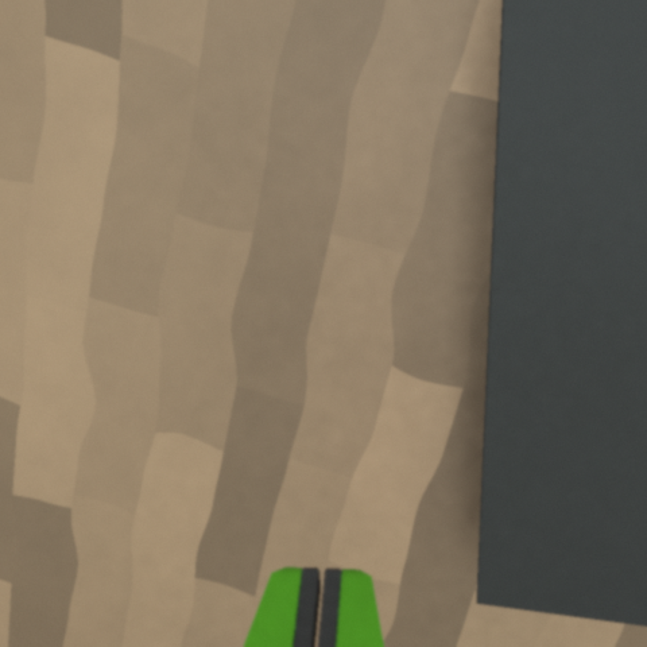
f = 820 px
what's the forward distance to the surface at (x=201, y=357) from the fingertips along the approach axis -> approx. 9.4 inches
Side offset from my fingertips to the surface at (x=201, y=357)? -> left 3.5 inches
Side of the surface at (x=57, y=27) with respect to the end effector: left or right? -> left
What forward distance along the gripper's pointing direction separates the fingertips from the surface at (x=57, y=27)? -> approx. 11.8 inches
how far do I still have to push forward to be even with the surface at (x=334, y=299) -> approx. 9.4 inches
